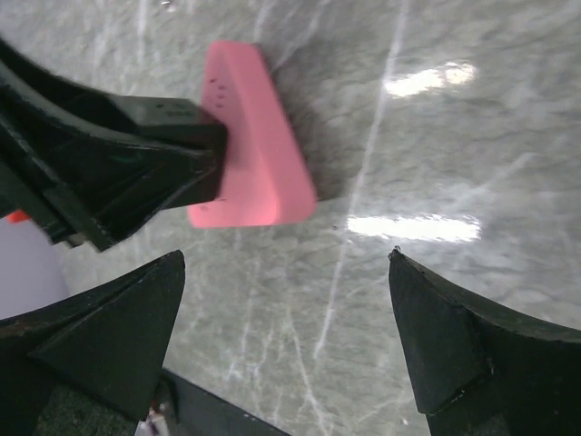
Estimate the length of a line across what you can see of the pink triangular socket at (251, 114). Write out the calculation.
Actual size ≈ 12.1 cm
Edges: (251, 44), (251, 225)
Size in the image = 225 - 44 = 181 px
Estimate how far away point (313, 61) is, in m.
0.23
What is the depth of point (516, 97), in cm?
17.1
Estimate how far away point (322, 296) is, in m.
0.28
